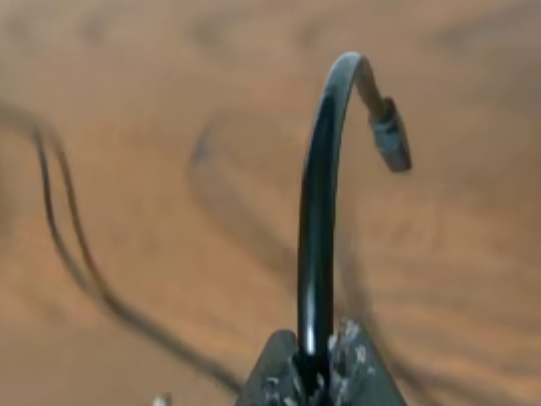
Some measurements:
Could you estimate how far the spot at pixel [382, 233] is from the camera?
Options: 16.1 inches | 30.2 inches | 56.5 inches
16.1 inches
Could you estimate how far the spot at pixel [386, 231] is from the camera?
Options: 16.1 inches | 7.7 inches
16.1 inches
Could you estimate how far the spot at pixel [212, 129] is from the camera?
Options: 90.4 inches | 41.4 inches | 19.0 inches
19.0 inches
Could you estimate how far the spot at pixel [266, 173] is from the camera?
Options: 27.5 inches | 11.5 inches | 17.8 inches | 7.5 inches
17.8 inches
